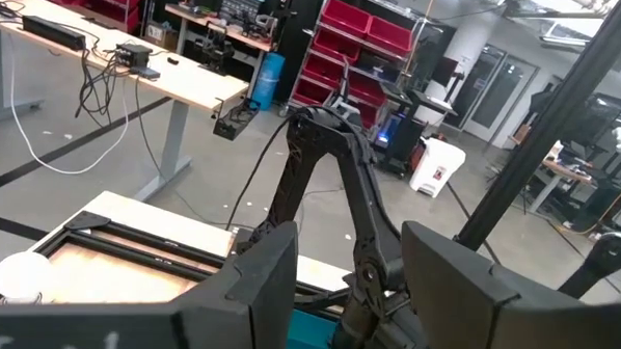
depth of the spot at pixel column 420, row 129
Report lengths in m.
3.99 metres.
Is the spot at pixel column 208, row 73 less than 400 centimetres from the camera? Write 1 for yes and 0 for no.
1
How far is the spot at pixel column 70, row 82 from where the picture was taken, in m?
3.16 metres.
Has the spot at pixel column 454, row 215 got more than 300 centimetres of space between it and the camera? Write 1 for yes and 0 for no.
1
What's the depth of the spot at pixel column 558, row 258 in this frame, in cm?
369 centimetres.
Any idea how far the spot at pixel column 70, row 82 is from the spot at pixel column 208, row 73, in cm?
178 centimetres.
